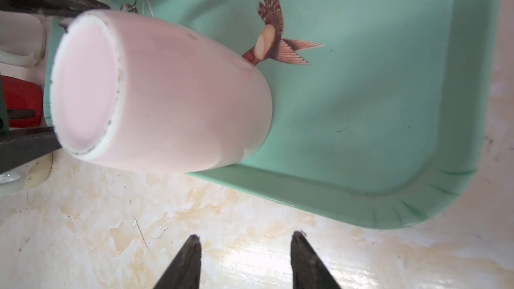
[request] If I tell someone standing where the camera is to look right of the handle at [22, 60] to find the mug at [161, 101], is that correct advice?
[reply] Yes
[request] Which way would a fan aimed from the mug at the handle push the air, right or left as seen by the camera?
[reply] Left
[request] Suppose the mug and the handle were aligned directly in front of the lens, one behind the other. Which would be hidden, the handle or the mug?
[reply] The handle
